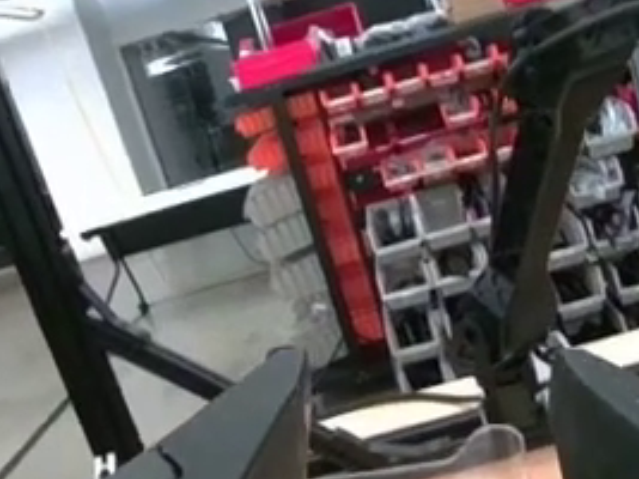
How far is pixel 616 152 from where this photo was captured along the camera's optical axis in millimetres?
2124

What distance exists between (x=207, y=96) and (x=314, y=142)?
8.608ft

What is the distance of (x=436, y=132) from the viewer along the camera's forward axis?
7.500 feet

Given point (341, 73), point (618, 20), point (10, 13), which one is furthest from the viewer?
point (10, 13)

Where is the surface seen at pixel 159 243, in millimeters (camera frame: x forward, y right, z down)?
(4429, -897, 21)

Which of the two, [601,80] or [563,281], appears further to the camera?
[563,281]

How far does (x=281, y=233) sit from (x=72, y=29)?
295.2cm

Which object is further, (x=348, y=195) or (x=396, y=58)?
(x=348, y=195)

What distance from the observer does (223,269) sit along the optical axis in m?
4.741

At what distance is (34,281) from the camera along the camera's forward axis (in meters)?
0.674

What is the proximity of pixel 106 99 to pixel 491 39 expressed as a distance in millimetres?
3423

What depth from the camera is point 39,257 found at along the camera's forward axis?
669mm

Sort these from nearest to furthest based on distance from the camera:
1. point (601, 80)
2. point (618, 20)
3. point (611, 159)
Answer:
point (618, 20)
point (601, 80)
point (611, 159)

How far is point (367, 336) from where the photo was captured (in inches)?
106.40

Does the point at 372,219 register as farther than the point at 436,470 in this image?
Yes

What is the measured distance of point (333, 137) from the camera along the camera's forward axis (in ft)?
8.058

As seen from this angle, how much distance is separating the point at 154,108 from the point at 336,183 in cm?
280.9

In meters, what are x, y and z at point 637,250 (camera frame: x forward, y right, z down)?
(2.224, 0.936, 0.032)

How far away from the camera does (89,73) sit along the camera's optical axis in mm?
5007

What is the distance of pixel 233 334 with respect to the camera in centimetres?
394.9

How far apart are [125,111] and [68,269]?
15.017 feet

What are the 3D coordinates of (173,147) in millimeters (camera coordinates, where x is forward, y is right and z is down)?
(5059, -933, -594)

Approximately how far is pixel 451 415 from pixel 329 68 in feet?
5.561
